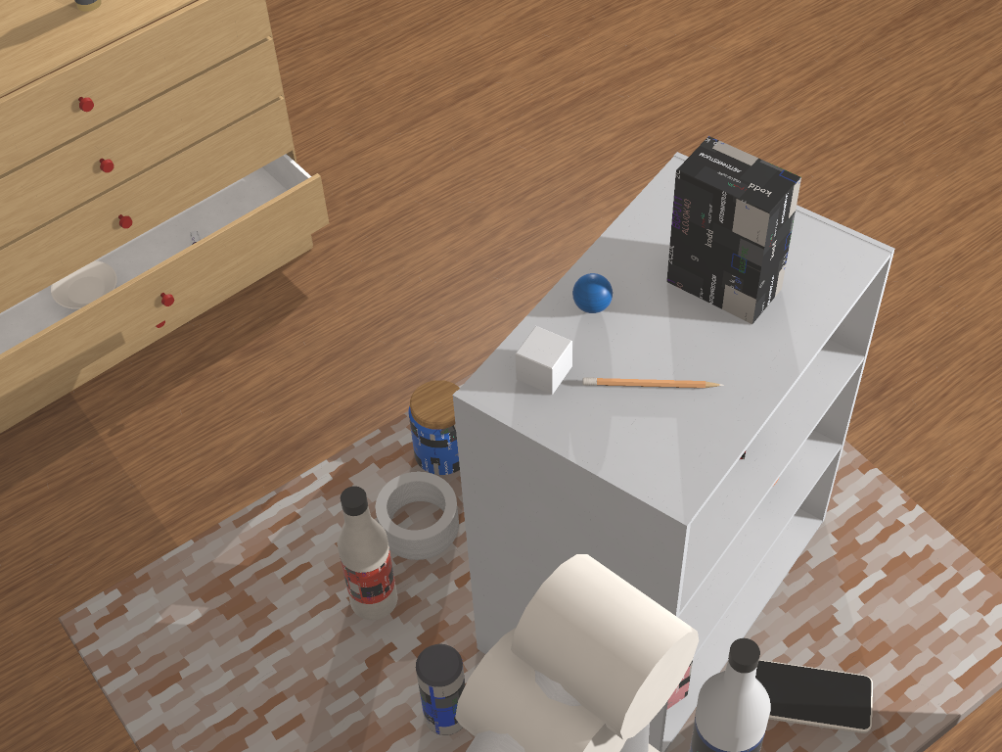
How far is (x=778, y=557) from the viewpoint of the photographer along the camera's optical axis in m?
1.831

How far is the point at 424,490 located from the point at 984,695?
29.01 inches

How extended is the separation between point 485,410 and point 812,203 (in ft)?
7.478

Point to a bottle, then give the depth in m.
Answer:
(732,705), 1.473 m

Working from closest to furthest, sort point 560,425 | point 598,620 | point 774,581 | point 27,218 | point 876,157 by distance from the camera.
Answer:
point 598,620 < point 560,425 < point 774,581 < point 27,218 < point 876,157

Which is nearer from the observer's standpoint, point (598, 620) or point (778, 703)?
point (598, 620)

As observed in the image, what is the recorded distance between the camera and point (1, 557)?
2.910 meters

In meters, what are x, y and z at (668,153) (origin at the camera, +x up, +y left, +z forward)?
(0.555, -0.419, 3.587)

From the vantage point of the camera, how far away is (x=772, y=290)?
1.419 m

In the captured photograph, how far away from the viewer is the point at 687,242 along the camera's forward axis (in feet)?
4.576

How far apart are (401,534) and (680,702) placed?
15.90 inches

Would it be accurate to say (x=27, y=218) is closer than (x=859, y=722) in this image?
No

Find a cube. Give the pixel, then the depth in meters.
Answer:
[543,359], 1.347 meters

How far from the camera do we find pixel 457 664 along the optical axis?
1611 millimetres

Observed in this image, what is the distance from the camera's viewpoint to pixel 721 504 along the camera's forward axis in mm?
1486

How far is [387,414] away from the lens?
3.104m

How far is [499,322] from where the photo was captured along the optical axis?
3257 millimetres

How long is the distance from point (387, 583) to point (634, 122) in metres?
2.161

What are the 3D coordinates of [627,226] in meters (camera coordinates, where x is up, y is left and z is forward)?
(0.156, -0.133, 1.507)
